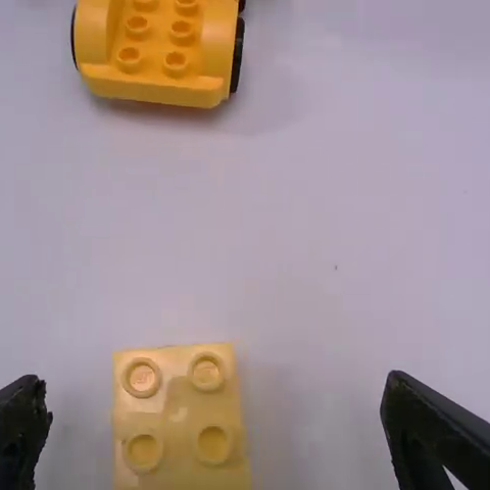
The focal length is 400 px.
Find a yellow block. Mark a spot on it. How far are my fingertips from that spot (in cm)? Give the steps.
Where the fingertips would meet: at (214, 396), depth ≈ 9.5 cm
Yellow block: at (163, 51), depth ≈ 14.1 cm
Ahead = object depth − fingertip depth = 14.1 − 9.5 = 4.6 cm
Right of the fingertips ≈ -1.8 cm
Down from the fingertips ≈ -10.5 cm
Distance = √(ahead² + right² + down²) = √(4.6² + (-1.8)² + (-10.5)²) = 11.6 cm
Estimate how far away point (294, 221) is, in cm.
14.1
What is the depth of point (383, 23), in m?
0.18
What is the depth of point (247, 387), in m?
0.12
